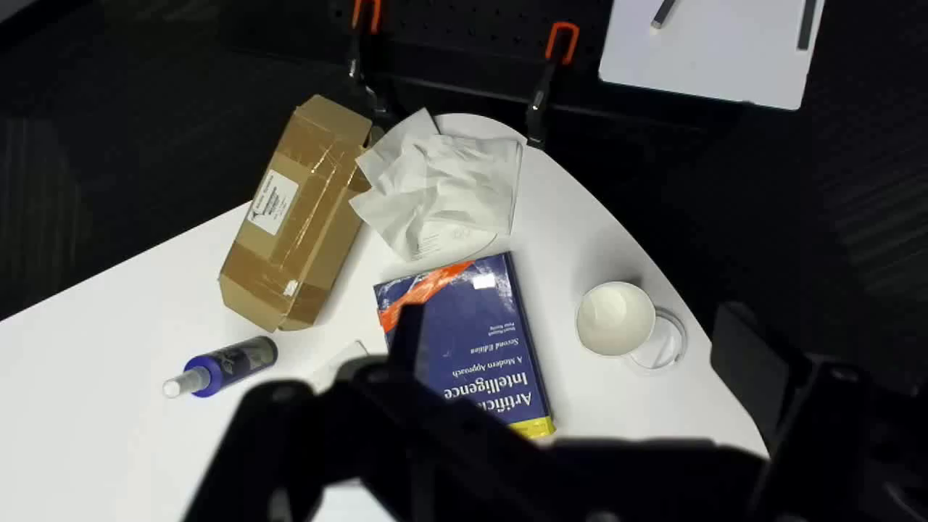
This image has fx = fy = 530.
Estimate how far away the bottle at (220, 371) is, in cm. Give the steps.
Actual size ~ 4.6 cm
Edges: (211, 352), (227, 385)
Apparent size = sqrt((227 - 211)**2 + (385 - 352)**2) = 37 px
Distance = focal length * actual size / apparent size = 530 * 4.6 / 37 = 65.9 cm
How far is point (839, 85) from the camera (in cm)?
128.4
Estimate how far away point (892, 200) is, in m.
1.28
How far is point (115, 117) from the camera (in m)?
1.64
